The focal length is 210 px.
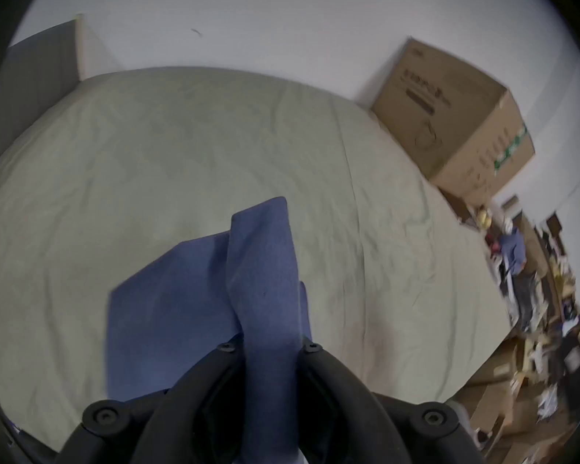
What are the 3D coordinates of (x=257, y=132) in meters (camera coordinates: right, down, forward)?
(-0.069, -0.222, 0.428)

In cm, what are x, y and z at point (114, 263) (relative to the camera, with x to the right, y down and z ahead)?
(-21.0, 3.5, 18.8)

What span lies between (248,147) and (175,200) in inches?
7.53

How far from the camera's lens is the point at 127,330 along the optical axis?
0.496ft

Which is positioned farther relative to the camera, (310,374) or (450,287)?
(450,287)

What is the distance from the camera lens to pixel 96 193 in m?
0.223

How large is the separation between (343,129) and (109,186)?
632 mm

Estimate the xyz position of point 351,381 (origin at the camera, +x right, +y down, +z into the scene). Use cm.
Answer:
(2.5, 5.5, 6.3)

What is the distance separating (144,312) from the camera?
0.172 metres

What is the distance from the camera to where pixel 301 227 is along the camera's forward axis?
0.312 meters

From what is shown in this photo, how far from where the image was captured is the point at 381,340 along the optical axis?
25.1 cm

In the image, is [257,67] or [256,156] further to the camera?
[257,67]

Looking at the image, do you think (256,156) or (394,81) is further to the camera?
(394,81)

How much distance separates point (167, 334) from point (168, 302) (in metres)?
0.036

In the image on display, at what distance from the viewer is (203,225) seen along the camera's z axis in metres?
0.260

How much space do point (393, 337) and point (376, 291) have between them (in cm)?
7.7

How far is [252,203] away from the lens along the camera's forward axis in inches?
12.08

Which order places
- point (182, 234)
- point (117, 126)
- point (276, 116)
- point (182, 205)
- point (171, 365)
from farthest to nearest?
point (276, 116), point (117, 126), point (182, 205), point (182, 234), point (171, 365)

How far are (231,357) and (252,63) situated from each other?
1057mm

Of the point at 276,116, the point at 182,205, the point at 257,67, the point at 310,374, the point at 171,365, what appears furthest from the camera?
the point at 257,67

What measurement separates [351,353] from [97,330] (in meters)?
0.305

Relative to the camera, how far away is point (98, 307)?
0.155 meters

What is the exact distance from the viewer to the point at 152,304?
0.180 meters
